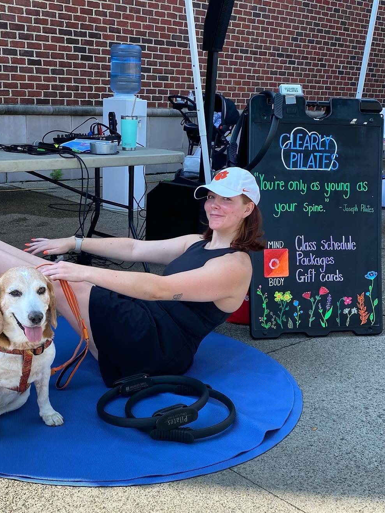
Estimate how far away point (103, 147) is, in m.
3.881
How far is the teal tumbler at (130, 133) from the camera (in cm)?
421.9
